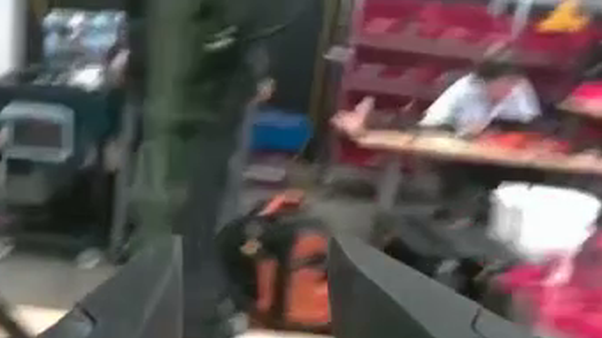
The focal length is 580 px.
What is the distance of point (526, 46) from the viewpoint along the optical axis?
4260mm

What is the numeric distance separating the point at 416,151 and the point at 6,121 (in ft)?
6.68

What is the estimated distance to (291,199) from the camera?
2.31 metres

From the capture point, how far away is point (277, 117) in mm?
3920

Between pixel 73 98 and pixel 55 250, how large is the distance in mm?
826

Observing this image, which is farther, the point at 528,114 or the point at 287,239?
the point at 528,114

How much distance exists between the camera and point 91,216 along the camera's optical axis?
2850 millimetres

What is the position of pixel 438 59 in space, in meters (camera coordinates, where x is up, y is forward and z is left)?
(0.744, 4.072, -0.901)

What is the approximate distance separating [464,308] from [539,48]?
4.56 metres

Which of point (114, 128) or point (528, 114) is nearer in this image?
point (114, 128)

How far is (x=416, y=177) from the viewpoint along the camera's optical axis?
3715 mm

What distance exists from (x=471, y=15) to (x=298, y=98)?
4.301 feet

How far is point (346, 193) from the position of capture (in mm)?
4081

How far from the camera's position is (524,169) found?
136.54 inches

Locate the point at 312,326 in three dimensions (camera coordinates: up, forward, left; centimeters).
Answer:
(-60.0, 222.4, -3.4)

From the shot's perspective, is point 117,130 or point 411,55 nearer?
point 117,130

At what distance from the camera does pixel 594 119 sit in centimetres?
411.8
